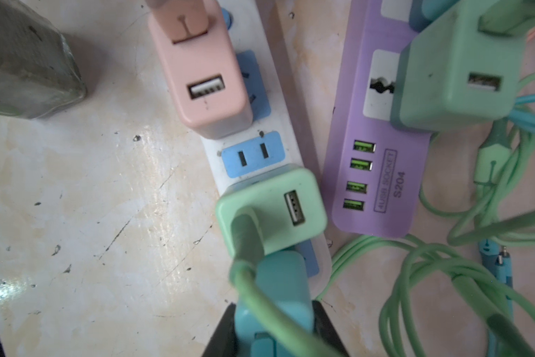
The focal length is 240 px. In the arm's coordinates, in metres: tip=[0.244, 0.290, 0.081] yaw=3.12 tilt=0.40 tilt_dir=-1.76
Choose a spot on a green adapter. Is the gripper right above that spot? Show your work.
Green adapter: at (459, 66)
Going straight down, the gripper lands at: (271, 315)
Error right in the image ≈ 0.068 m
Error up in the image ≈ 0.089 m
Image right, in the arm's axes = (cos(yaw), sin(yaw)) = (cos(3.12), sin(3.12)) = (-1.000, 0.022)
Image up, in the arm's axes = (-sin(yaw), cos(yaw)) = (-0.022, -1.000)
Move = error right × image right + error up × image up = 0.068 × (-1.000, 0.022) + 0.089 × (-0.022, -1.000) = (-0.070, -0.088) m
New position = tip + move = (0.244, 0.290) + (-0.070, -0.088) = (0.174, 0.202) m
Distance to move = √((-0.070)² + (-0.088)²) = 0.112 m
Lined up (within 0.02 m)? 0.112 ≥ 0.02, so no
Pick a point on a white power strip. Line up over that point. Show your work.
White power strip: at (242, 4)
Going straight down, the gripper lands at: (271, 315)
Error right in the image ≈ -0.012 m
Error up in the image ≈ 0.135 m
Image right, in the arm's axes = (cos(yaw), sin(yaw)) = (cos(3.12), sin(3.12)) = (-1.000, 0.022)
Image up, in the arm's axes = (-sin(yaw), cos(yaw)) = (-0.022, -1.000)
Move = error right × image right + error up × image up = -0.012 × (-1.000, 0.022) + 0.135 × (-0.022, -1.000) = (0.009, -0.135) m
New position = tip + move = (0.244, 0.290) + (0.009, -0.135) = (0.253, 0.155) m
Distance to move = √(0.009² + (-0.135)²) = 0.135 m
Lined up to begin with (within 0.02 m)? 0.135 ≥ 0.02, so no
